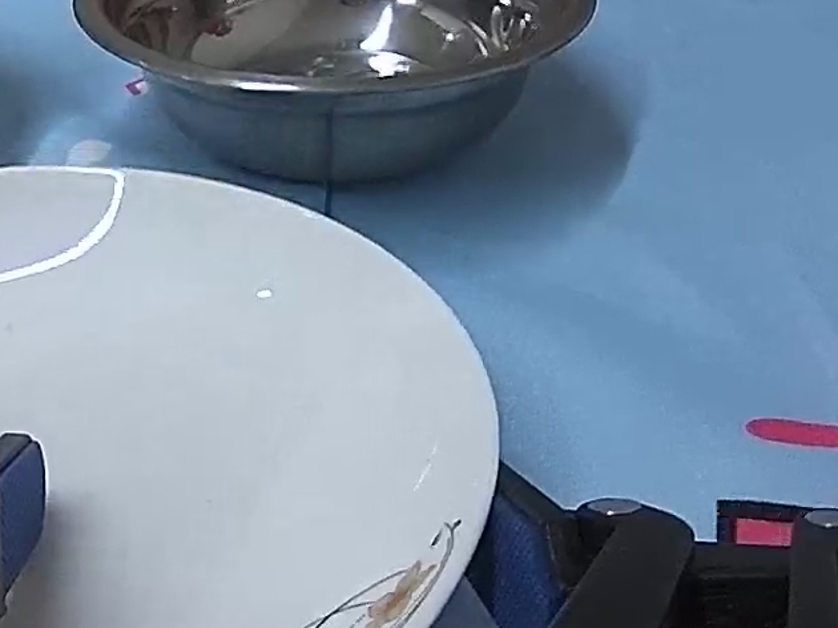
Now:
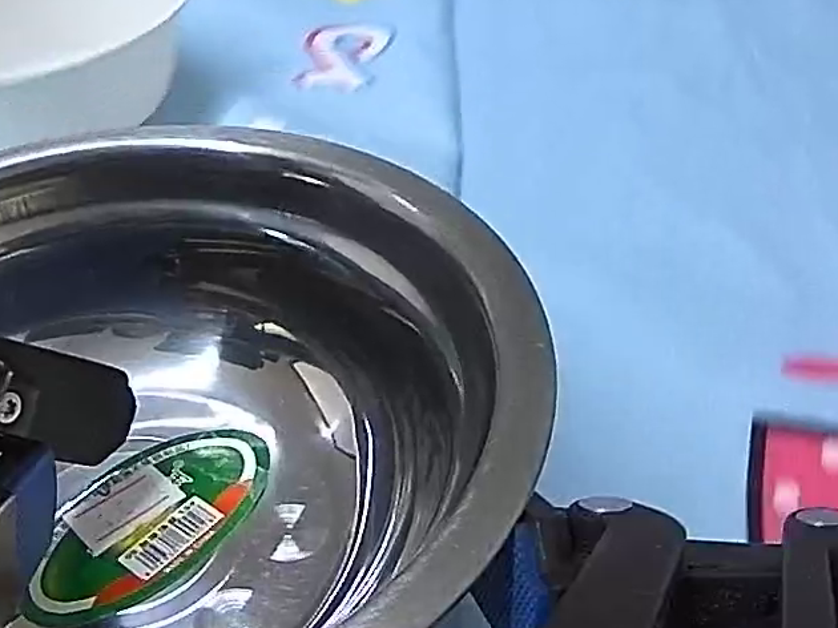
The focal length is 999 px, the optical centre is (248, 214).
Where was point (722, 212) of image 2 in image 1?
[652, 242]
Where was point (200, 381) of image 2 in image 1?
out of view
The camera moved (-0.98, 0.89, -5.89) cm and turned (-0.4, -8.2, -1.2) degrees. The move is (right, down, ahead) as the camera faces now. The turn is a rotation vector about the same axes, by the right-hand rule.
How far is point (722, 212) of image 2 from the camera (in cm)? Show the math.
In image 1: (652, 242)
Lens distortion: too large to triangulate
Depth ≈ 27.7 cm
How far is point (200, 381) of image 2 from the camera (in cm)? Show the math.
In image 1: out of view, so can't triangulate
Depth ≈ 18.4 cm
